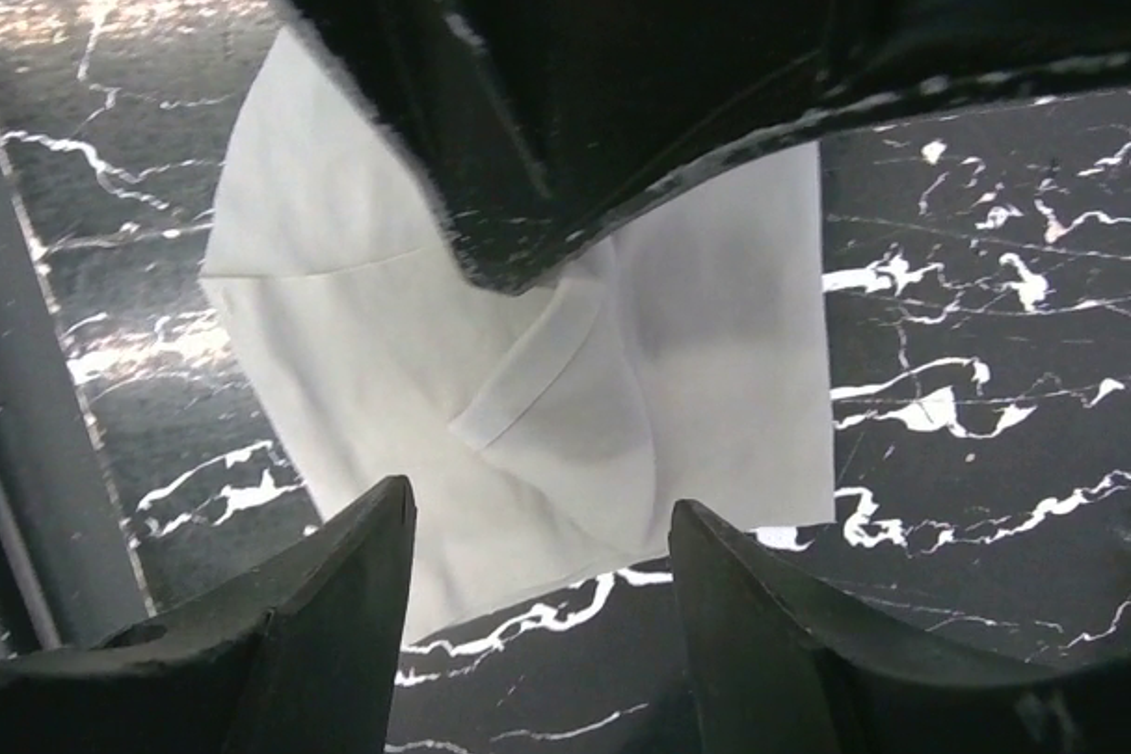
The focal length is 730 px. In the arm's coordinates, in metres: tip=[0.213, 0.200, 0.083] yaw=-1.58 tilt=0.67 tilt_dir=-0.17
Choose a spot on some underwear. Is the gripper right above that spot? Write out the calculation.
Underwear: at (553, 391)
Spot straight below the gripper: (507, 431)
Offset right in the picture ≈ 0.014 m
Offset up in the picture ≈ 0.012 m
Picture right, in the arm's axes = (cos(yaw), sin(yaw)) = (cos(-1.58), sin(-1.58)) = (-0.009, -1.000)
Picture up, in the arm's axes = (-sin(yaw), cos(yaw)) = (1.000, -0.009)
Move = offset right * picture right + offset up * picture up = 0.014 * (-0.009, -1.000) + 0.012 * (1.000, -0.009) = (0.012, -0.014) m
New position = tip + move = (0.213, 0.200) + (0.012, -0.014) = (0.225, 0.186) m
Length of the move = sqrt(0.012^2 + (-0.014)^2) = 0.018 m
Lined up (within 0.02 m)? 0.018 < 0.02, so yes
